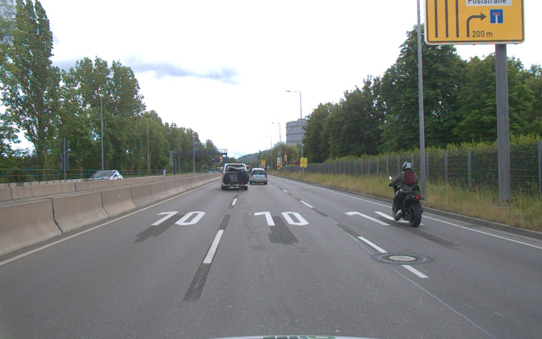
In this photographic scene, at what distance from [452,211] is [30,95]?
46697mm

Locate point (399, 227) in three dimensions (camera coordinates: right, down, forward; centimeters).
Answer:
(331, 154, 1213)

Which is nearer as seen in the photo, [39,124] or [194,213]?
[194,213]

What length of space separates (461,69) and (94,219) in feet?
124

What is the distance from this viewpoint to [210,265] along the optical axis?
23.4ft

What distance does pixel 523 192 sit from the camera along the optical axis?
1486 centimetres

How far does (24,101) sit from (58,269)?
51596mm

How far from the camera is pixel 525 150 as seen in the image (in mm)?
17020

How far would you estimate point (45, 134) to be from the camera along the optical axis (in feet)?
165

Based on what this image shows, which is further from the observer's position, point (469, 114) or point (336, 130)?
point (336, 130)

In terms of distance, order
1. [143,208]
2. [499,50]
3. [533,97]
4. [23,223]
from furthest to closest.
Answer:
1. [533,97]
2. [143,208]
3. [499,50]
4. [23,223]

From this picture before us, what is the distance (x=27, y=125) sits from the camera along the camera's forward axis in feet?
164

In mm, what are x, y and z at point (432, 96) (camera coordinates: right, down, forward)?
(13539, -5776, 39307)

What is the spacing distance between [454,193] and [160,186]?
13.8 meters

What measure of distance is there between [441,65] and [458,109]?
4.48 meters

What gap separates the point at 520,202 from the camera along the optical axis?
13.7m

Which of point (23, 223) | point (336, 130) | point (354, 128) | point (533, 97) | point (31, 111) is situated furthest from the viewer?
point (336, 130)

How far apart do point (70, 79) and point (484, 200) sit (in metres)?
74.3

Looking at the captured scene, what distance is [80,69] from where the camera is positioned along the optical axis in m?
76.1

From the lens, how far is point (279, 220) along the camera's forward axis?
1363cm

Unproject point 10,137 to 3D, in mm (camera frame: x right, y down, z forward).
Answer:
(-25386, -2651, 43652)

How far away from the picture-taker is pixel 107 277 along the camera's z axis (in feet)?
20.8

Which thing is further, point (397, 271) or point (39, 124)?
point (39, 124)
